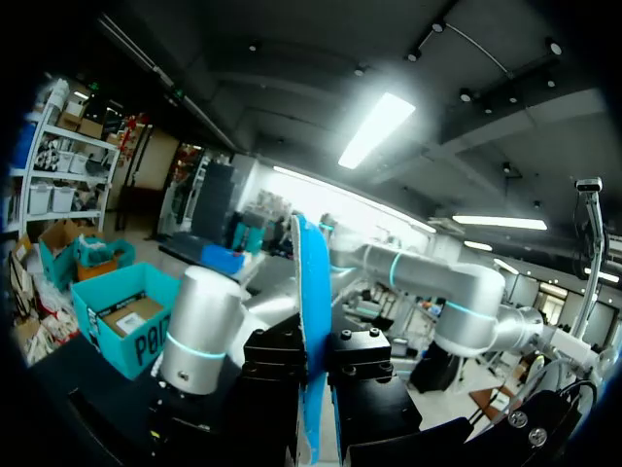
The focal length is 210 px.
From where the picture was taken, pixel x=162, y=303 is about 65 centimetres away.
The straight-line distance between pixel x=295, y=165 and pixel x=199, y=168 is 225 centimetres.
Relative to the camera, pixel x=470, y=253 sits at a depth of 491 centimetres.
The distance separating pixel x=470, y=253 and pixel x=162, y=303 is roughly 679 centimetres.
